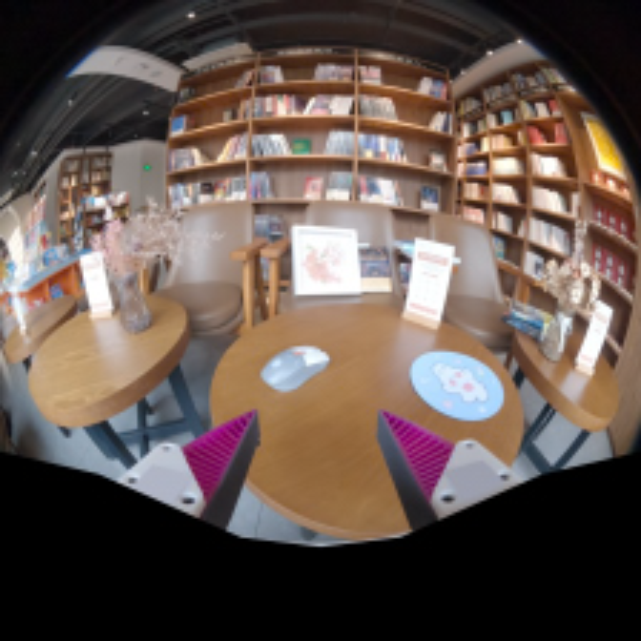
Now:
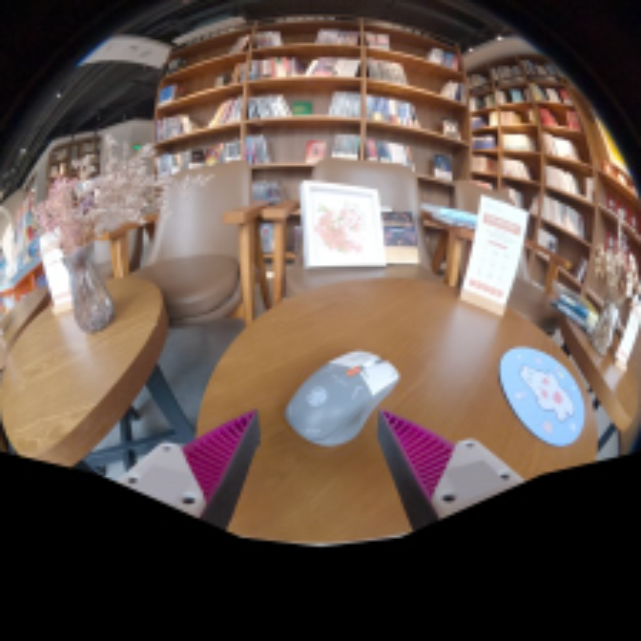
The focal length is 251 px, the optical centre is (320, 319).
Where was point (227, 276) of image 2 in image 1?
[232, 300]
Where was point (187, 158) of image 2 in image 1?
[197, 190]
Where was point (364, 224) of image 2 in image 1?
[344, 259]
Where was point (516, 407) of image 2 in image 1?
[418, 388]
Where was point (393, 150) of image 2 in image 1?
[382, 185]
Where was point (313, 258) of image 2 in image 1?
[300, 289]
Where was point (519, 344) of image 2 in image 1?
[442, 349]
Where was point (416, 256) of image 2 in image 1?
[388, 285]
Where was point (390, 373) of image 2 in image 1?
[322, 358]
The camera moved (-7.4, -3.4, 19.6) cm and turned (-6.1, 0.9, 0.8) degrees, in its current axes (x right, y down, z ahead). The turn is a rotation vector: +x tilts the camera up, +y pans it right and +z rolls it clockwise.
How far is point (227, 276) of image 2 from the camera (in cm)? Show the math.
Same point in image 1: (232, 300)
Lens distortion: small
With the camera's turn undone = (232, 300) rotated by (6.1, -0.9, -0.8) degrees = (226, 274)
Disparity in y = 274 - 276 = -2 px, too small to triangulate
Depth ~ 74.8 cm
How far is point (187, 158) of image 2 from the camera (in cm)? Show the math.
Same point in image 1: (197, 190)
Lens distortion: too large to triangulate
Depth ~ 145.9 cm
